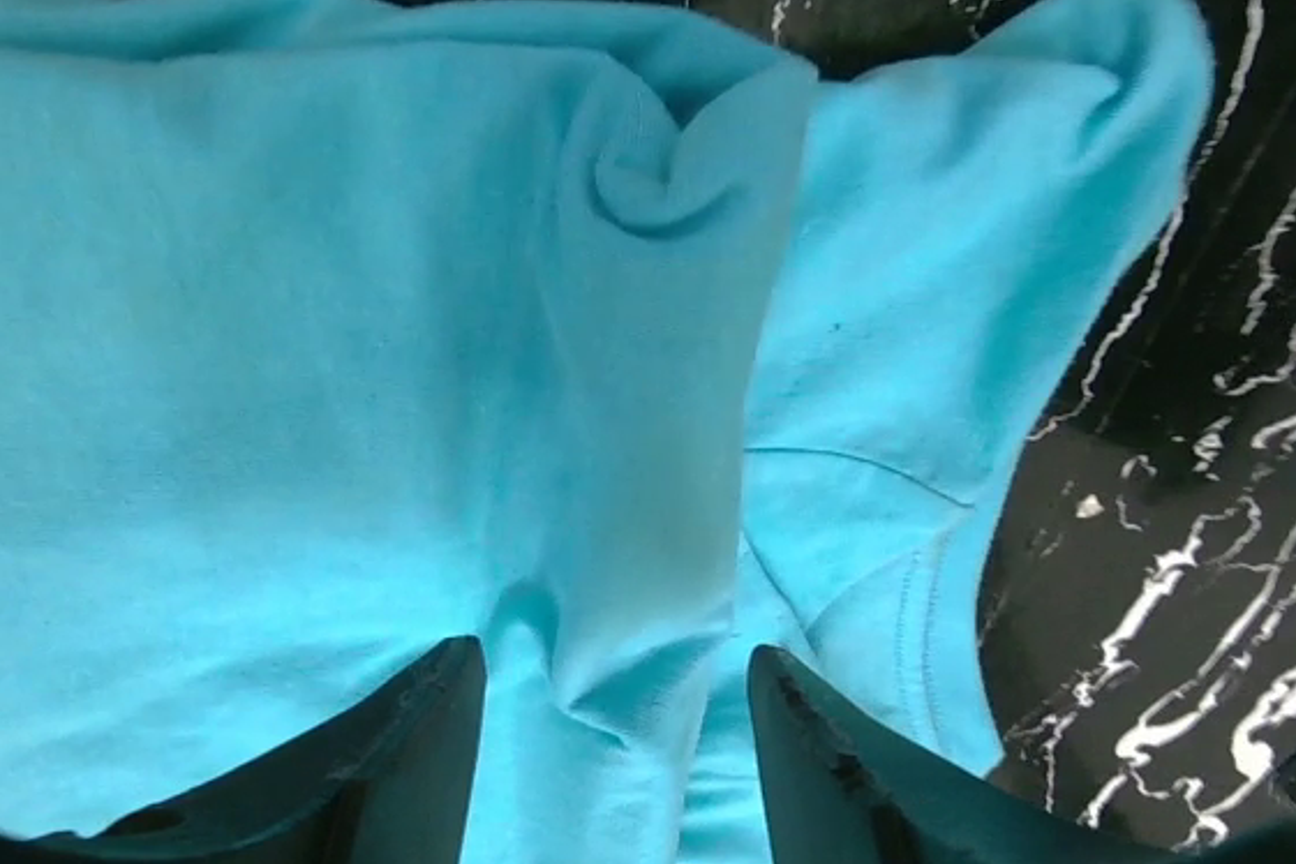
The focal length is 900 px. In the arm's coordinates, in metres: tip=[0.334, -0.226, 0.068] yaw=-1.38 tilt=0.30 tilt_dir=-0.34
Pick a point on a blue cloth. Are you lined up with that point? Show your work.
Blue cloth: pixel (343, 331)
Going straight down, the gripper lands at: (606, 628)
Offset right in the image ≈ -0.038 m
Offset up in the image ≈ 0.049 m
Image right, in the arm's axes = (cos(yaw), sin(yaw)) = (cos(-1.38), sin(-1.38)) = (0.190, -0.982)
Image up, in the arm's axes = (-sin(yaw), cos(yaw)) = (0.982, 0.190)
Move = offset right * image right + offset up * image up = -0.038 * (0.190, -0.982) + 0.049 * (0.982, 0.190) = (0.041, 0.047) m
Goal = tip + move = (0.334, -0.226) + (0.041, 0.047) = (0.375, -0.179) m
Length of the move = sqrt(0.041^2 + 0.047^2) = 0.062 m
Lined up (within 0.02 m)? 0.062 >= 0.02, so no
